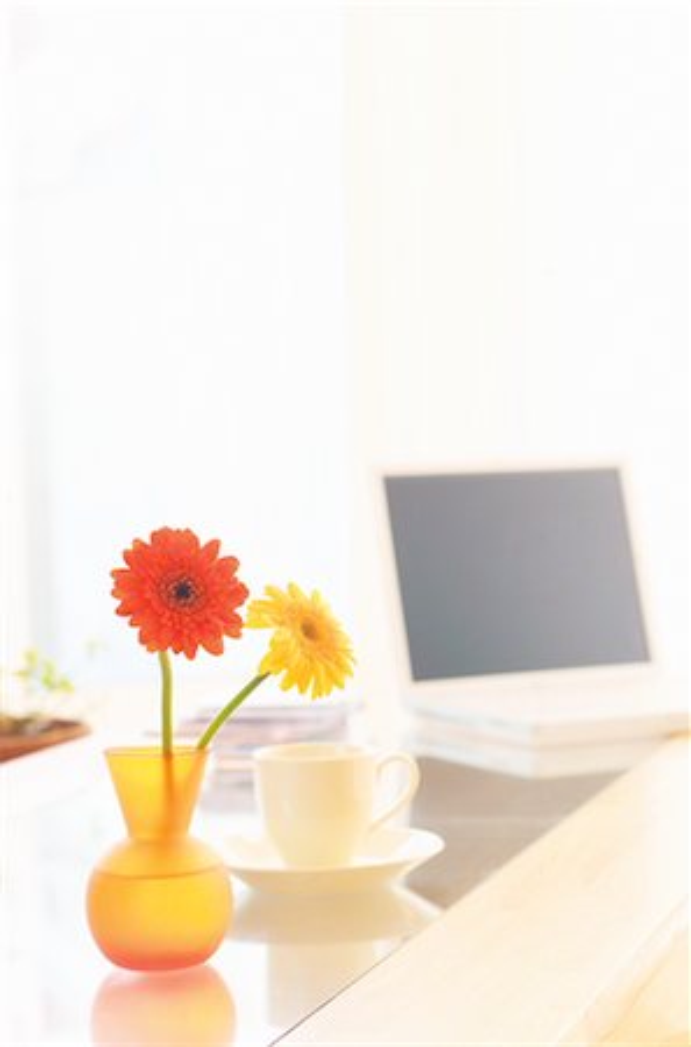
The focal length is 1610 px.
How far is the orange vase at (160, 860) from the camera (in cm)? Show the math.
Edges: (152, 746), (161, 971)
True size ≈ 13.4 cm
Apparent size = √((161 - 152)² + (971 - 746)²) = 225 px
Distance from the camera = focal length · true size / apparent size = 1610 · 13.4 / 225 = 95.9 cm
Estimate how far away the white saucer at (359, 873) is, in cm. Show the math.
Edges: (222, 855), (444, 849)
True size ≈ 16.4 cm
Apparent size = √((444 - 222)² + (855 - 849)²) = 222 px
Distance from the camera = focal length · true size / apparent size = 1610 · 16.4 / 222 = 118.9 cm
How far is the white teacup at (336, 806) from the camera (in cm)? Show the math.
Edges: (254, 787), (418, 787)
True size ≈ 12.1 cm
Apparent size = 418 - 254 = 164 px
Distance from the camera = focal length · true size / apparent size = 1610 · 12.1 / 164 = 118.8 cm
